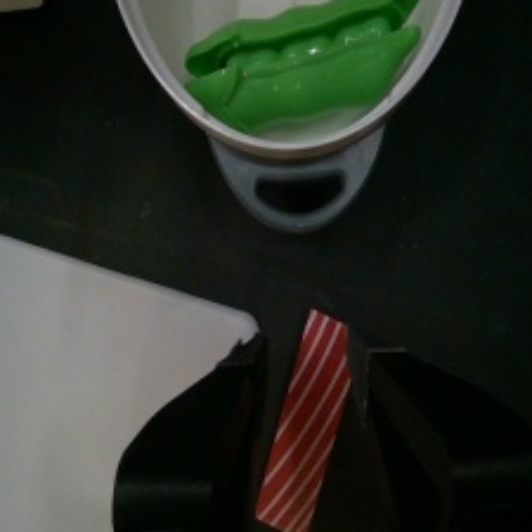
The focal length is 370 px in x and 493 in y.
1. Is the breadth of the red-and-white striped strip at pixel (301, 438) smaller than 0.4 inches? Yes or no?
No.
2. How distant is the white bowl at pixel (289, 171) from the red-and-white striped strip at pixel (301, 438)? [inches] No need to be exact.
~3 inches.
